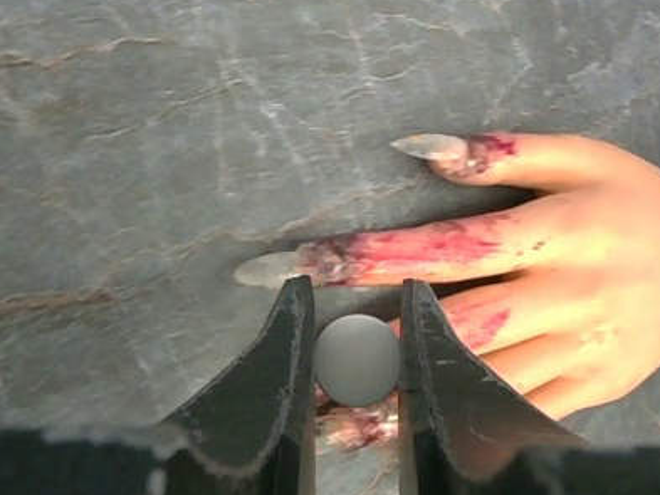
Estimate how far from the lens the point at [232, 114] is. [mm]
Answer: 190 millimetres
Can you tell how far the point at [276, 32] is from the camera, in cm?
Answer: 19.9 centimetres
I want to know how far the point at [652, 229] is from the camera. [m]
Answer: 0.224 metres
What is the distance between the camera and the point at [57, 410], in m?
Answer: 0.164 metres
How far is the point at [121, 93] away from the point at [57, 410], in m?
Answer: 0.074 metres
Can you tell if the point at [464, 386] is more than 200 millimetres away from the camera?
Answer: No
